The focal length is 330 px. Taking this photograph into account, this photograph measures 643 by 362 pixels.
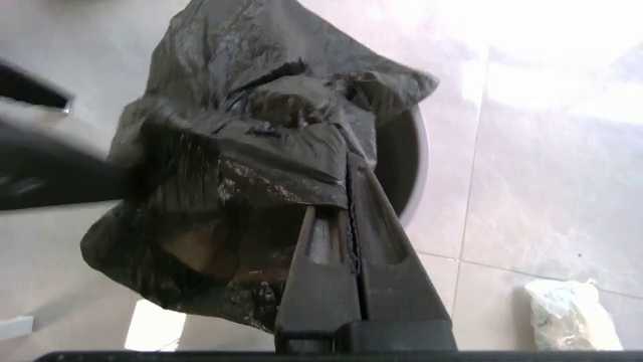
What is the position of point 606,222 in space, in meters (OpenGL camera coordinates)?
(0.459, -0.071, -0.521)

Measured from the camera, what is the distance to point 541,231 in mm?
526

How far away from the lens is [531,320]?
49.1cm

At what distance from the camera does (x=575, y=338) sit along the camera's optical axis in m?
0.464

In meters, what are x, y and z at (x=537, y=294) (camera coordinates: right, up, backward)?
(0.331, -0.177, -0.496)

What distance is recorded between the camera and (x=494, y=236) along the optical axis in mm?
530

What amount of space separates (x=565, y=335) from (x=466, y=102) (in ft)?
1.285

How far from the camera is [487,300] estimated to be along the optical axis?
50.9 centimetres

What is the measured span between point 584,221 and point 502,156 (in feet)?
0.528

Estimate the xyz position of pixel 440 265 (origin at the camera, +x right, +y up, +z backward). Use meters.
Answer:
(0.194, -0.141, -0.527)

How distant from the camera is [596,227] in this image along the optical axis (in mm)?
520

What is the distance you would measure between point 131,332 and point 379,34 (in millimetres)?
691

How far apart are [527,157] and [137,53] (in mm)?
753

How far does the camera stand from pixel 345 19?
2.090 ft

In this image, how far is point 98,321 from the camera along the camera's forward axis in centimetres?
55.5

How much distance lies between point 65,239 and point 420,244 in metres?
0.641

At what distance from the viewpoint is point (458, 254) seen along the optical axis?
528 millimetres

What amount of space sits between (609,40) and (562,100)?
150mm
